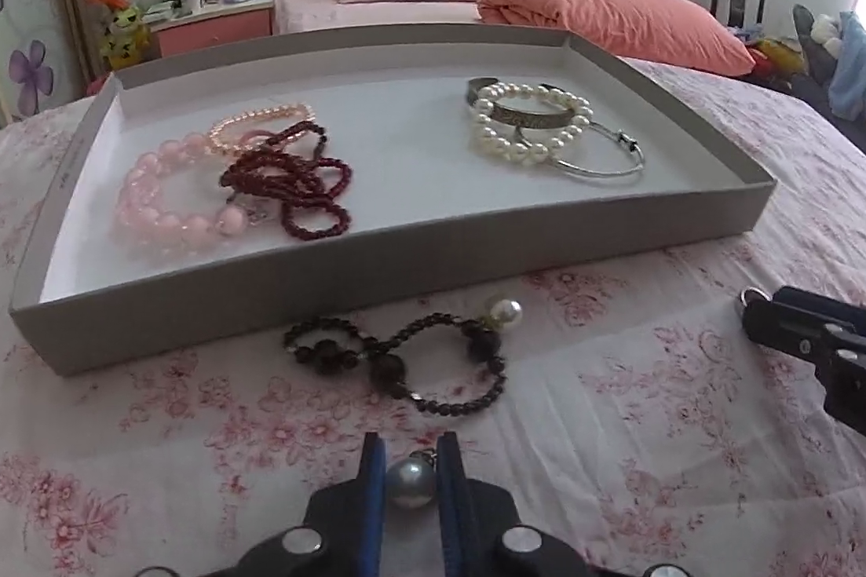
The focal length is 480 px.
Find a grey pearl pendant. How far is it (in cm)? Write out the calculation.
Position in the image: (410, 480)
Edges: (410, 455), (410, 509)
Apparent span = 509 − 455 = 54 px
Physical span ≈ 1.4 cm
Distance from the camera = focal length × physical span / apparent span = 480 × 1.4 / 54 = 12.4 cm
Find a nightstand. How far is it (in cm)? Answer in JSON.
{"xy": [222, 23], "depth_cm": 141.6}
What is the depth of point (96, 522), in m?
0.11
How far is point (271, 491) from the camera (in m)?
0.12
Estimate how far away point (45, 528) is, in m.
0.10
